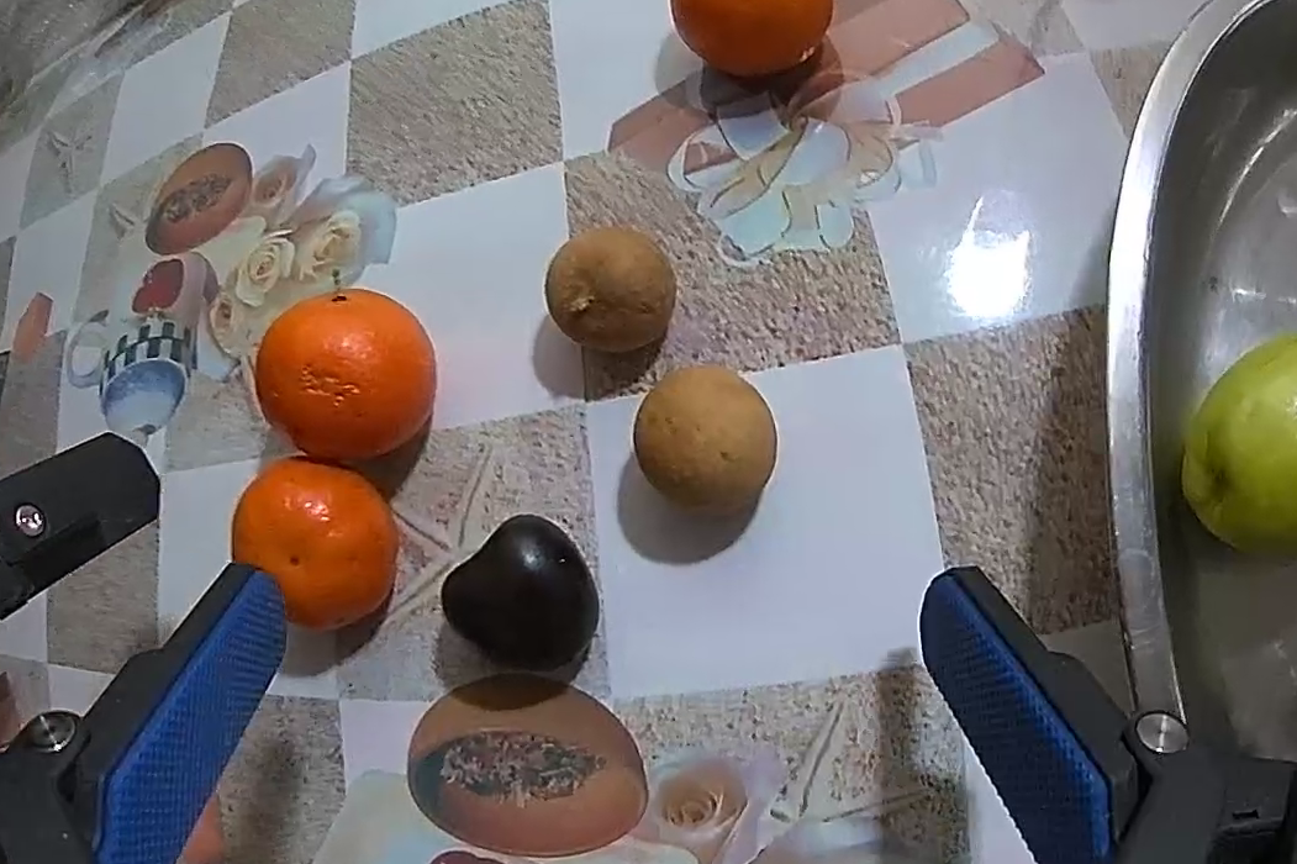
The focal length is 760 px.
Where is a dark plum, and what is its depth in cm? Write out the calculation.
Pixel: (520, 594)
Edge pixels: (476, 549), (588, 657)
Size in the image = sqrt((588 - 476)**2 + (657 - 549)**2) = 156 px
Real size ~ 2.8 cm
Depth = focal length * real size / size in the image = 760 * 2.8 / 156 = 13.6 cm
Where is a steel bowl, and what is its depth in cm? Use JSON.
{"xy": [1144, 199], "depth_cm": 10.1}
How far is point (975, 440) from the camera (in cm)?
12.9
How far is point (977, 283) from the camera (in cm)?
13.7
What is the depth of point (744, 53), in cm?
15.2
